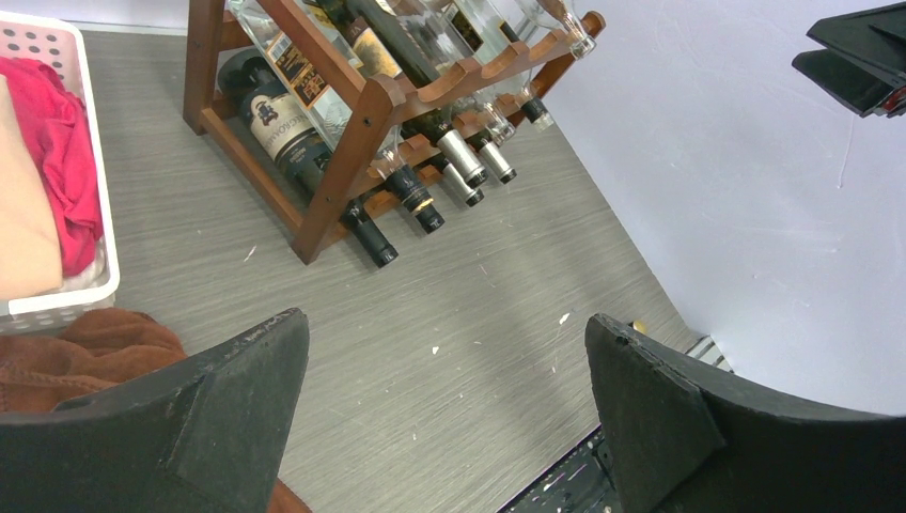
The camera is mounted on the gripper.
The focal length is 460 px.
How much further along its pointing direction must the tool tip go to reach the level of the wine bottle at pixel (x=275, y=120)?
roughly 365 mm
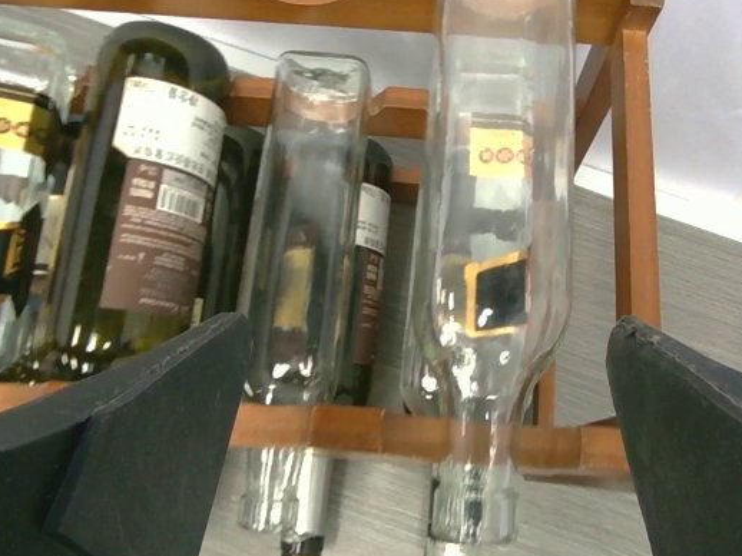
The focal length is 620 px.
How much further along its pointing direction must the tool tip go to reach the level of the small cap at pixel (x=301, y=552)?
roughly 26 mm
